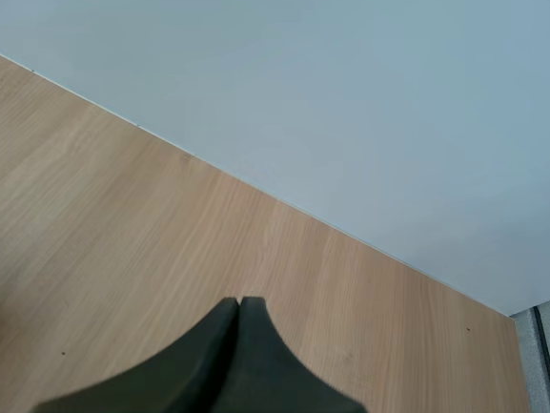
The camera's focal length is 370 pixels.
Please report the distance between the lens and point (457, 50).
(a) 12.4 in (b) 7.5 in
(a)
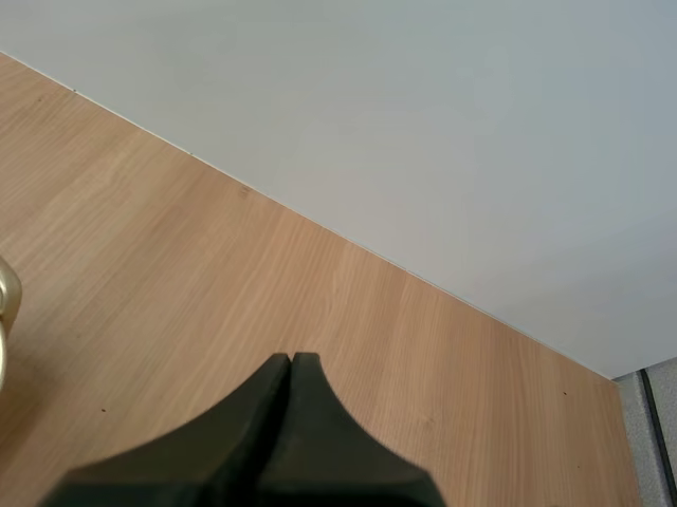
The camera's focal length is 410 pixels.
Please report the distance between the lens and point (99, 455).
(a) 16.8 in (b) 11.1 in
(b)
